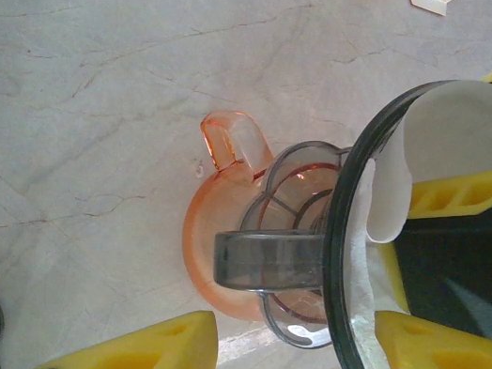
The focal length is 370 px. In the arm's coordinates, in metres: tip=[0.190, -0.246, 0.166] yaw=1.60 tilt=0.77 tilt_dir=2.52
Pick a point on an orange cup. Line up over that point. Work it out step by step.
Orange cup: pixel (198, 246)
Spot straight below the gripper: (165, 279)
Gap right in the picture: about 0.019 m
Gap up in the picture: about 0.019 m
Picture right, in the arm's axes = (cos(yaw), sin(yaw)) = (cos(1.60), sin(1.60)) = (-0.029, 1.000)
Picture up, in the arm's axes = (-sin(yaw), cos(yaw)) = (-1.000, -0.029)
Move = gap right * picture right + gap up * picture up = 0.019 * (-0.029, 1.000) + 0.019 * (-1.000, -0.029) = (-0.020, 0.018) m
New position = tip + move = (0.190, -0.246) + (-0.020, 0.018) = (0.170, -0.228) m
Length of the move = sqrt((-0.020)^2 + 0.018^2) = 0.027 m
Lined up to begin with (within 0.02 m)? 0.027 >= 0.02, so no
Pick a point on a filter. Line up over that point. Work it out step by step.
Filter: pixel (466, 124)
Spot straight below the gripper: (165, 279)
Gap right in the picture: about 0.054 m
Gap up in the picture: about 0.057 m
Picture right, in the arm's axes = (cos(yaw), sin(yaw)) = (cos(1.60), sin(1.60)) = (-0.029, 1.000)
Picture up, in the arm's axes = (-sin(yaw), cos(yaw)) = (-1.000, -0.029)
Move = gap right * picture right + gap up * picture up = 0.054 * (-0.029, 1.000) + 0.057 * (-1.000, -0.029) = (-0.059, 0.052) m
New position = tip + move = (0.190, -0.246) + (-0.059, 0.052) = (0.131, -0.194) m
Length of the move = sqrt((-0.059)^2 + 0.052^2) = 0.079 m
Lined up to begin with (within 0.02 m)? 0.079 >= 0.02, so no
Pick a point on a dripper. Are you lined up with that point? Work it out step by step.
Dripper: pixel (269, 260)
Spot straight below the gripper: (165, 279)
Gap right in the picture: about 0.003 m
Gap up in the picture: about 0.016 m
Picture right, in the arm's axes = (cos(yaw), sin(yaw)) = (cos(1.60), sin(1.60)) = (-0.029, 1.000)
Picture up, in the arm's axes = (-sin(yaw), cos(yaw)) = (-1.000, -0.029)
Move = gap right * picture right + gap up * picture up = 0.003 * (-0.029, 1.000) + 0.016 * (-1.000, -0.029) = (-0.016, 0.003) m
New position = tip + move = (0.190, -0.246) + (-0.016, 0.003) = (0.174, -0.243) m
Length of the move = sqrt((-0.016)^2 + 0.003^2) = 0.016 m
Lined up (within 0.02 m)? 0.016 < 0.02, so yes
